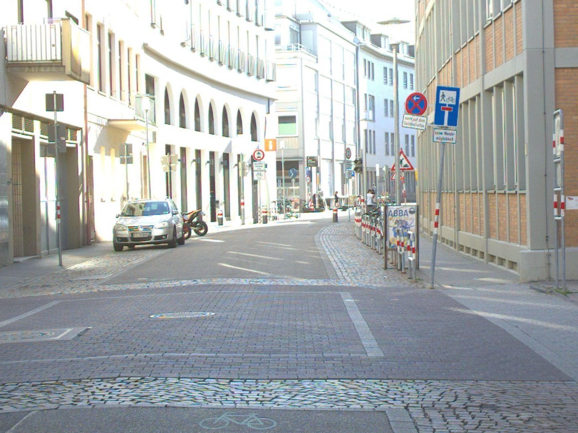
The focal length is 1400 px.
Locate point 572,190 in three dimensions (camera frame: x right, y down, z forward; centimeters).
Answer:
(401, -36, 1968)

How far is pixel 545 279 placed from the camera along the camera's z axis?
22238mm

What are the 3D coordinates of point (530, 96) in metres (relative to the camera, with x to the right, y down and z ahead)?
(4.10, -2.04, 23.71)

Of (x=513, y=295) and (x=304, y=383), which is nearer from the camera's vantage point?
(x=304, y=383)

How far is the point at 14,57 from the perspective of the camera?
102ft

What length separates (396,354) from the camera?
43.0 feet

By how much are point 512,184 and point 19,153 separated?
11.8 m

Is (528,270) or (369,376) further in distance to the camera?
(528,270)

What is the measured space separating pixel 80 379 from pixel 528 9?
564 inches

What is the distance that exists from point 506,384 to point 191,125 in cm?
5747

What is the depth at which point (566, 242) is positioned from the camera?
22361mm

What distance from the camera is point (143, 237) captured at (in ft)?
130

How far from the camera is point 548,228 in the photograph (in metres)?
22.4

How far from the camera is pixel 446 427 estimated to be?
9305 millimetres

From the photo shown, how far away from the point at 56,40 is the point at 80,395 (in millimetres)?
21684

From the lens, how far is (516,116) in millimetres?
25915

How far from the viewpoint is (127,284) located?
24.2 meters

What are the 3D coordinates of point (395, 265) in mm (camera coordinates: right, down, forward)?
(2207, 1003, 28863)

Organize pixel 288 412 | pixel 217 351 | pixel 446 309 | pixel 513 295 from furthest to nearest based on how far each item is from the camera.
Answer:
pixel 513 295, pixel 446 309, pixel 217 351, pixel 288 412

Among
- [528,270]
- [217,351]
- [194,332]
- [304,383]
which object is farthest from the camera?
[528,270]

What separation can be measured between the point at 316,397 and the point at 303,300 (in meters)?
9.12

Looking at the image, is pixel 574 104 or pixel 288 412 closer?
pixel 288 412

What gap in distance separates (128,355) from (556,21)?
1179 centimetres
